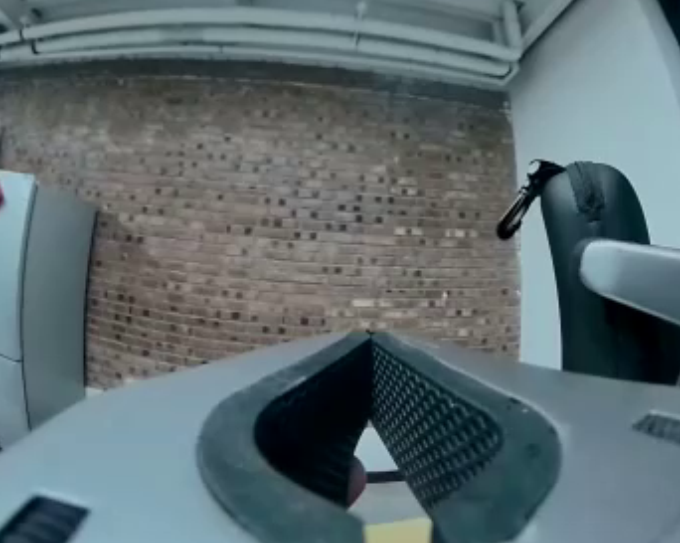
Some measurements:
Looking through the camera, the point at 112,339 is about 1.58 metres away.
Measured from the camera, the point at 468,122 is 1.65 metres away.
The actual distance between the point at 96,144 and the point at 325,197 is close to 1.51 metres.
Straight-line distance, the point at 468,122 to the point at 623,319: 1.95 metres.
